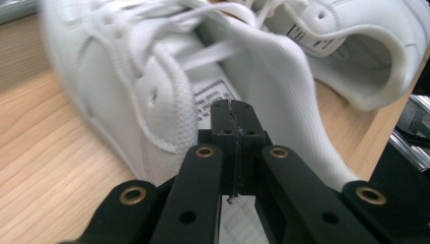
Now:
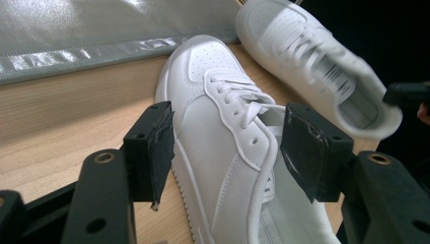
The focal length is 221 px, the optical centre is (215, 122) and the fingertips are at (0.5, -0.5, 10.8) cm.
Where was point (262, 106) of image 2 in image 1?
[177, 19]
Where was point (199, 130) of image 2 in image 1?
[104, 96]
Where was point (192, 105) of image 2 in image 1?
[82, 61]
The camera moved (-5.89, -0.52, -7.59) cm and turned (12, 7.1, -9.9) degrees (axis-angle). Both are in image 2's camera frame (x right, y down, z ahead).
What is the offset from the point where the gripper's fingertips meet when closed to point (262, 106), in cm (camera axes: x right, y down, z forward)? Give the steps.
Same point in image 1: (177, 19)
Lens distortion: small
With the camera's turn undone = (177, 19) rotated by (-12, -7.1, 9.9) degrees = (166, 62)
Parallax in x = 166 - 262 = -96 px
Pixels from centre = 166 - 215 = -49 px
Depth = (focal length · move right - pixels from centre · move ahead) / parallax = (221 · (-5.89) - (-49) · (-7.59)) / (-96) = (-1301.69 - 371.91) / (-96) = -1673.6 / (-96) = 17.4 cm
Right of the camera = (x - centre x) · depth / focal length = (262 - 215) · 17.4 / 221 = 3.7 cm
Down from the camera = (y - centre y) · depth / focal length = (106 - 122) · 17.4 / 221 = -1.3 cm
From the fingertips = (right, down, depth) - fingertips = (3.7, -1.3, 17.4) - (0.5, -0.5, 10.8) = (3.2, -0.8, 6.6) cm
Is that point where the fingertips would close? no
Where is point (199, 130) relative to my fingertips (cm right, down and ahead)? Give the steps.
Same point in image 1: (104, 96)
Lens distortion: small
With the camera's turn undone = (104, 96) rotated by (-12, -7.1, 9.9) degrees = (72, 120)
Parallax in x = 72 - 199 = -127 px
Pixels from centre = 72 - 215 = -143 px
Depth = (focal length · move right - pixels from centre · move ahead) / parallax = (221 · (-5.89) - (-143) · (-7.59)) / (-127) = (-1301.69 - 1085.37) / (-127) = -2387.06 / (-127) = 18.8 cm
Right of the camera = (x - centre x) · depth / focal length = (199 - 215) · 18.8 / 221 = -1.4 cm
Down from the camera = (y - centre y) · depth / focal length = (130 - 122) · 18.8 / 221 = 0.7 cm
From the fingertips = (right, down, depth) - fingertips = (-1.4, 0.7, 18.8) - (0.5, -0.5, 10.8) = (-1.9, 1.2, 8.0) cm
Is that point where the fingertips would close? no
